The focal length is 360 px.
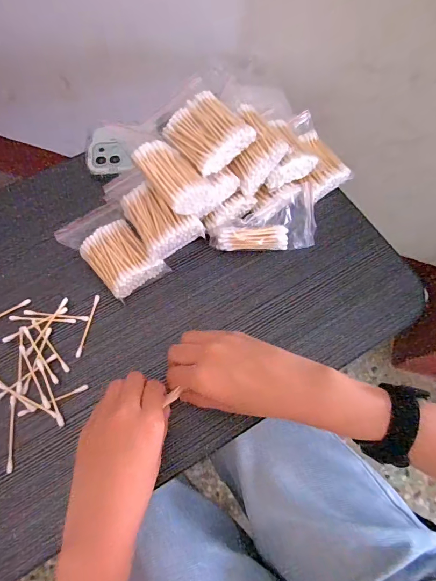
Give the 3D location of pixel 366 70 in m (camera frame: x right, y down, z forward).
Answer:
(0.199, -0.297, 0.510)

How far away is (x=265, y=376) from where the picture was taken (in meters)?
0.27

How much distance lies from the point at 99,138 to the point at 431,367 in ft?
2.88

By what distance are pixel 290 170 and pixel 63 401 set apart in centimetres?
33.6

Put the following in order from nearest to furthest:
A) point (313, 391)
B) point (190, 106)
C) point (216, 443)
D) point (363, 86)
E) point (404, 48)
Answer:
point (313, 391)
point (216, 443)
point (190, 106)
point (404, 48)
point (363, 86)

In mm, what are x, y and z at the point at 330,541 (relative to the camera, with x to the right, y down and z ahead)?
(109, 247, 345)

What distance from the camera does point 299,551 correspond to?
34.8 cm

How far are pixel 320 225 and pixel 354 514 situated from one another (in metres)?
0.31

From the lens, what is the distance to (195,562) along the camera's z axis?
0.34 metres

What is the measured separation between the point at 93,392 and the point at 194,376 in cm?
12.8

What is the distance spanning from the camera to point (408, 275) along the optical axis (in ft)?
1.35

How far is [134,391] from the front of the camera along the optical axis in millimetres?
288

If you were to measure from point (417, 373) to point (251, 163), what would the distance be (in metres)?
0.77

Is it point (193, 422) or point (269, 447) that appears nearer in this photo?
point (193, 422)

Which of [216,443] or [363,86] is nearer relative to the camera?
[216,443]

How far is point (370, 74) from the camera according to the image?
514 mm

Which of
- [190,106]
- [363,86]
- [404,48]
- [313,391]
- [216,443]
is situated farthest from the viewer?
[363,86]

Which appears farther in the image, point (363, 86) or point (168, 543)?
point (363, 86)

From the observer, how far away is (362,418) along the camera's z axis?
272mm

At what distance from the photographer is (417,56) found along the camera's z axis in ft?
1.54

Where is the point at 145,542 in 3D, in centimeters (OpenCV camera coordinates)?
(-7.2, 24.9, 33.5)

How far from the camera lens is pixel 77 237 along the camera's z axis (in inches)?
15.08

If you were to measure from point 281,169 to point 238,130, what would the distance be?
68mm
